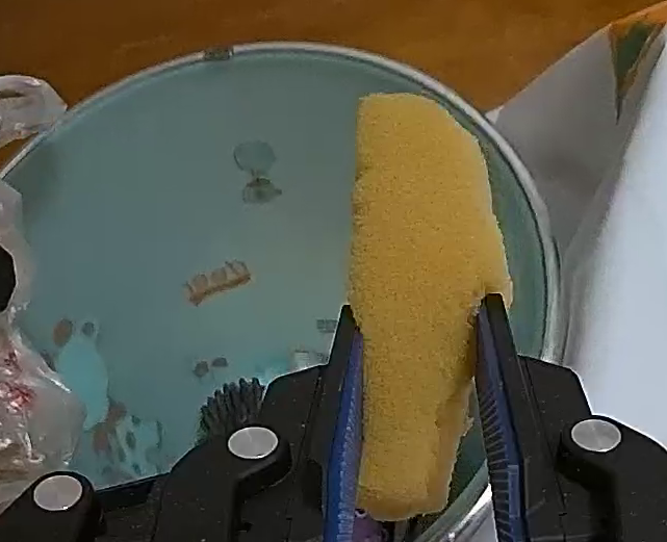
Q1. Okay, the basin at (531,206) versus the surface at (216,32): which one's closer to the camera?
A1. The basin at (531,206).

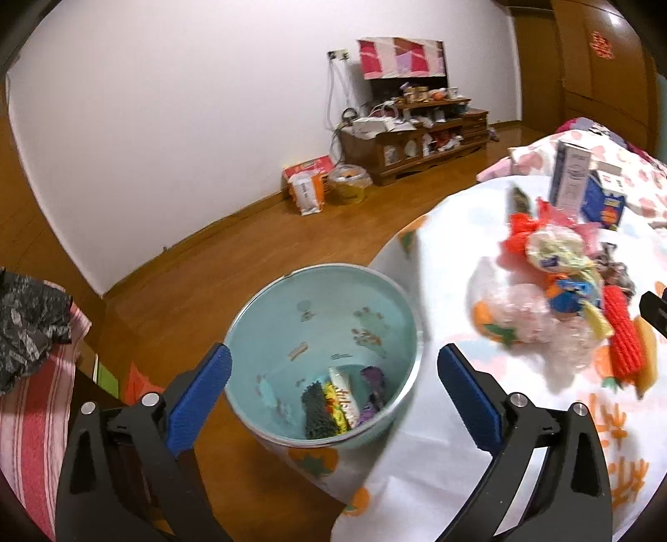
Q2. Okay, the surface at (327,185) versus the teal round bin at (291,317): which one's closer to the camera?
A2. The teal round bin at (291,317).

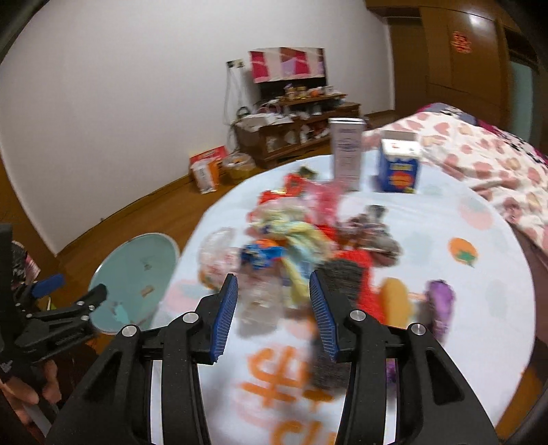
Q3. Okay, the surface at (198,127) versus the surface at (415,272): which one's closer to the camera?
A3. The surface at (415,272).

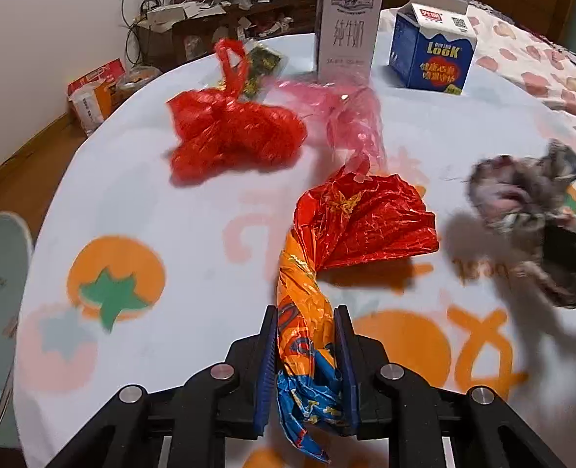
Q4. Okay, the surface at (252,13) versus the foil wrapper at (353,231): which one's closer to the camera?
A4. The foil wrapper at (353,231).

